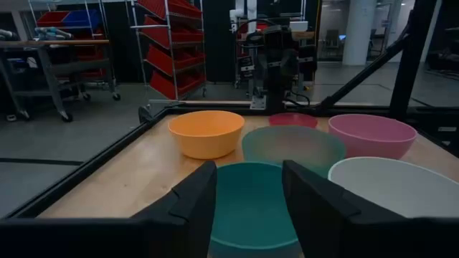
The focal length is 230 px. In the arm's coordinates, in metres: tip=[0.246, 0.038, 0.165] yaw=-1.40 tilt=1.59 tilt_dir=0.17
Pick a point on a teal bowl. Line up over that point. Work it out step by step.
Teal bowl: at (250, 208)
Going straight down, the gripper lands: below the image
Error right in the image ≈ 0.013 m
Error up in the image ≈ 0.168 m
Image right, in the arm's axes = (cos(yaw), sin(yaw)) = (cos(-1.40), sin(-1.40)) = (0.170, -0.985)
Image up, in the arm's axes = (-sin(yaw), cos(yaw)) = (0.985, 0.170)
Move = error right * image right + error up * image up = 0.013 * (0.170, -0.985) + 0.168 * (0.985, 0.170) = (0.168, 0.016) m
Goal = tip + move = (0.246, 0.038) + (0.168, 0.016) = (0.414, 0.054) m
Distance to move = sqrt(0.168^2 + 0.016^2) = 0.169 m
Lined up to begin with (within 0.02 m)? 0.169 >= 0.02, so no
